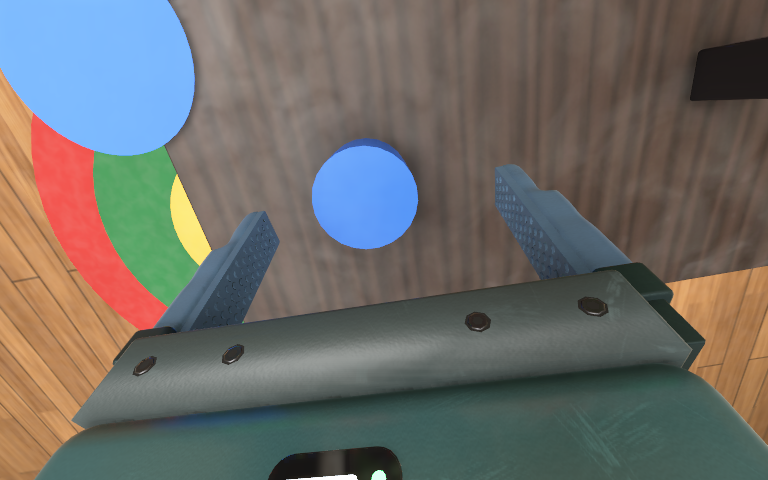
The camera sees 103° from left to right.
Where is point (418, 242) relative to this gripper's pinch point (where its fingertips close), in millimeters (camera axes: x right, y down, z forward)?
(29, 18, 88)

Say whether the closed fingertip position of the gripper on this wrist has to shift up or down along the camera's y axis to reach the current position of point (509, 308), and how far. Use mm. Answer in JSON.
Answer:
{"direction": "down", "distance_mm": 29}

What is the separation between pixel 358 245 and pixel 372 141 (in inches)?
2.57

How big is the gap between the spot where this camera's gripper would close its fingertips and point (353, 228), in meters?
0.03

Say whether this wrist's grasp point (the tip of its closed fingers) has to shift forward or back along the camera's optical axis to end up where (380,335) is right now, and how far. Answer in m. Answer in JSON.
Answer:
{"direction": "back", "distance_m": 0.091}

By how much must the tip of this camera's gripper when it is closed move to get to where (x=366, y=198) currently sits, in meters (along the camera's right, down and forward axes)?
(-0.007, -0.007, 0.022)

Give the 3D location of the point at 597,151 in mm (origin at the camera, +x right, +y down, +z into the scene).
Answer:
(150, -62, 216)

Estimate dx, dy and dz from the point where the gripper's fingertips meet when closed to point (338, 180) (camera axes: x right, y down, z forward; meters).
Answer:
(-0.023, -0.017, 0.017)

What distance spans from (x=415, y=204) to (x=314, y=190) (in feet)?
0.19

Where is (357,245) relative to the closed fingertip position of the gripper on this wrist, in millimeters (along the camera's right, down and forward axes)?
(-13, 20, 33)

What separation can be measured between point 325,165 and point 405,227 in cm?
5.7

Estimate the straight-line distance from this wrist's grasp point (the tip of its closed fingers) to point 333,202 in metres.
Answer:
0.04

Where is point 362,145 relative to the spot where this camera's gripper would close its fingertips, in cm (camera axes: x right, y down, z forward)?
(-0.9, -3.4, 1.2)

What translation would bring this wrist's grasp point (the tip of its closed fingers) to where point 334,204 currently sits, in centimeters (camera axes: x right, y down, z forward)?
(-2.6, -0.4, 2.3)

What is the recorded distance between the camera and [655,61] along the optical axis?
0.640 feet

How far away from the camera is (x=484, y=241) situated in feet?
0.79

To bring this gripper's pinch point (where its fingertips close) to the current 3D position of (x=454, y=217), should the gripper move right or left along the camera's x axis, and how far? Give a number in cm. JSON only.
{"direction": "right", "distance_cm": 5.6}

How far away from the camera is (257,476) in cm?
4.4

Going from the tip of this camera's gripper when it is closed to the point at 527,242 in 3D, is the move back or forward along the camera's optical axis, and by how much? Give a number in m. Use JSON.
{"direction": "back", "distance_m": 0.041}

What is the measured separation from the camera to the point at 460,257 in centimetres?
24.5
